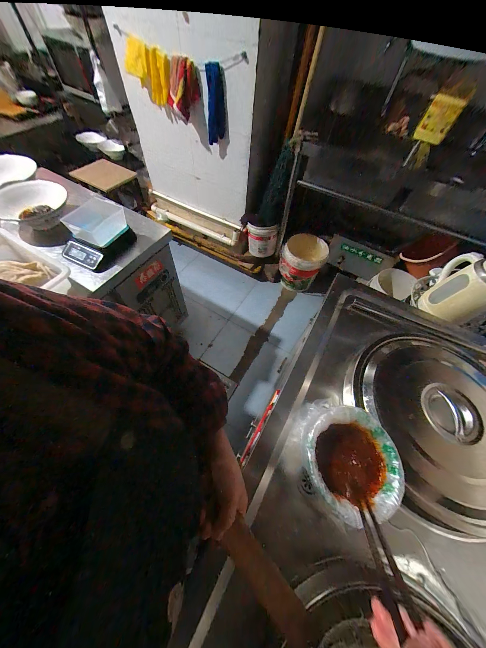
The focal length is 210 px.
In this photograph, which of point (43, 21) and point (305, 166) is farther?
point (43, 21)

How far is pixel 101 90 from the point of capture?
128.9 centimetres

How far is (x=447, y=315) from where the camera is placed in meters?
0.702

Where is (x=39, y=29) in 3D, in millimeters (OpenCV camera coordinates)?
(-1405, -2035, 1474)

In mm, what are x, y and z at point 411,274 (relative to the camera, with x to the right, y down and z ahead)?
(1031, -305, 1309)

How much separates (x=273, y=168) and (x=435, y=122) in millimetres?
787

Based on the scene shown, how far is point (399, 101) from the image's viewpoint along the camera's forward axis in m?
1.093

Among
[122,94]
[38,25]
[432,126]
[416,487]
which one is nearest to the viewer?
[416,487]

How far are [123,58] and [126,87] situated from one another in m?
0.164

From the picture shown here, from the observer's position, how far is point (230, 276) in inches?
67.57

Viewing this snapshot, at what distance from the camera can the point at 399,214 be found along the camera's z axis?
1.192m

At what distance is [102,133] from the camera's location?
153.1 cm

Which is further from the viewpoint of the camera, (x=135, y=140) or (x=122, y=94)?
(x=135, y=140)

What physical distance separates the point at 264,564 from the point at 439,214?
1590 millimetres

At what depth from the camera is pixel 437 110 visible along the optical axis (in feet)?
3.274

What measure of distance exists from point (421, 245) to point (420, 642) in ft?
5.050

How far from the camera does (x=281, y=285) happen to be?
165.9cm

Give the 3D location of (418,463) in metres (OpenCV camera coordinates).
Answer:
(0.366, 0.291, 0.444)

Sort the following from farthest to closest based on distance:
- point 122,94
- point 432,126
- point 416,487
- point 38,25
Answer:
point 38,25 → point 122,94 → point 432,126 → point 416,487

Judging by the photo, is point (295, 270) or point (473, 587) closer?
point (473, 587)

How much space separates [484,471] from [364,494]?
0.260 meters

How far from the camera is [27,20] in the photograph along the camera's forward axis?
4.891ft

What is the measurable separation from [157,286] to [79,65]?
63.32 inches
